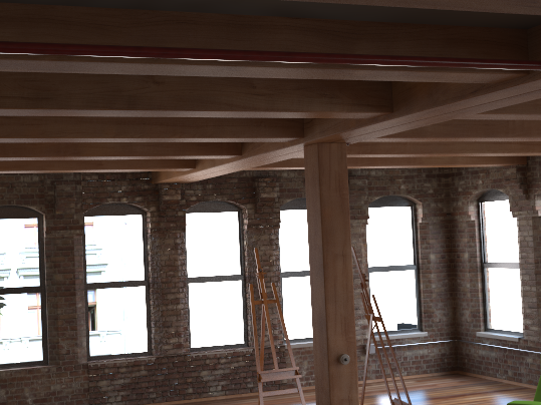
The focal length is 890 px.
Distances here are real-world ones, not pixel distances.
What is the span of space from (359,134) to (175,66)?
3.34 meters

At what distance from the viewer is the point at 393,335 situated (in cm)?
1382

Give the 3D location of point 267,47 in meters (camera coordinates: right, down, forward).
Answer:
(-0.02, -0.80, 4.61)

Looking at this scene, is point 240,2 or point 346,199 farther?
point 346,199

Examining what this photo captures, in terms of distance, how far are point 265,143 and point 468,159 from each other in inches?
174

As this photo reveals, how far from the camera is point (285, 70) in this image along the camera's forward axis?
186 inches

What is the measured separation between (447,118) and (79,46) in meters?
3.86

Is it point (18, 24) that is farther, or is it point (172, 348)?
point (172, 348)

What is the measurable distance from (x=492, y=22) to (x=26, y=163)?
20.4 ft

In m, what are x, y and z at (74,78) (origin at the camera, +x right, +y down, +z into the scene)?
(-1.26, -0.80, 5.66)

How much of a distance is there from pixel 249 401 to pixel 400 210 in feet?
13.1

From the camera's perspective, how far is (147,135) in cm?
736

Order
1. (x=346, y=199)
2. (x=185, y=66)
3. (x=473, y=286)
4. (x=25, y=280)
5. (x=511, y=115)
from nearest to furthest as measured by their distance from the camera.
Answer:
(x=185, y=66)
(x=511, y=115)
(x=346, y=199)
(x=25, y=280)
(x=473, y=286)

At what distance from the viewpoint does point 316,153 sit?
26.4ft

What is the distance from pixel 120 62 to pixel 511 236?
10.0 meters

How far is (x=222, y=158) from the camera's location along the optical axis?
9.83 m

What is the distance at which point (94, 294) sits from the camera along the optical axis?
1212 centimetres

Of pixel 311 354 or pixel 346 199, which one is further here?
pixel 311 354

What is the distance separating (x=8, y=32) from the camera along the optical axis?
4072 mm

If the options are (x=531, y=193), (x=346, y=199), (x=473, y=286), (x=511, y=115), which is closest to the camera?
(x=511, y=115)

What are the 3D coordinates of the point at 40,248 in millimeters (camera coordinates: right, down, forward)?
(-3108, 618, 11833)

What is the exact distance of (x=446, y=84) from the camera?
604 centimetres

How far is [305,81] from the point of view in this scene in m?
6.34
